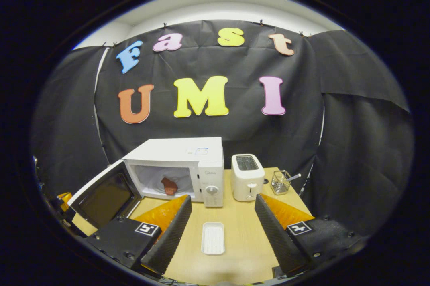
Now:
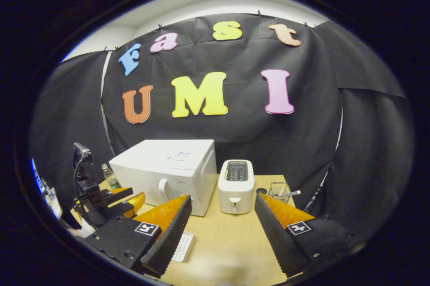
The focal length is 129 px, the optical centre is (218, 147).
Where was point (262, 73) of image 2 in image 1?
[260, 79]
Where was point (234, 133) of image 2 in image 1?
[233, 132]
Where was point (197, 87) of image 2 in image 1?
[200, 89]
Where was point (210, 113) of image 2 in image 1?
[212, 114]
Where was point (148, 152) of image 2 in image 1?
[166, 149]
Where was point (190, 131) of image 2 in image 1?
[192, 131]
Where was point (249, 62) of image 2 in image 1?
[249, 68]
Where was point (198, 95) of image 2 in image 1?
[200, 96]
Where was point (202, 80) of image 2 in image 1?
[205, 82]
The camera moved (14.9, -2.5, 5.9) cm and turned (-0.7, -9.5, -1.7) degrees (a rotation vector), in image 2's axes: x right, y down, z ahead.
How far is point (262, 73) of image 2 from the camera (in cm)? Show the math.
Match in image 1: (260, 79)
Lens distortion: too large to triangulate
Estimated depth ≈ 59.2 cm
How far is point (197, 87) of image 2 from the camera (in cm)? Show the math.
Match in image 1: (200, 89)
Lens distortion: too large to triangulate
Estimated depth ≈ 71.8 cm
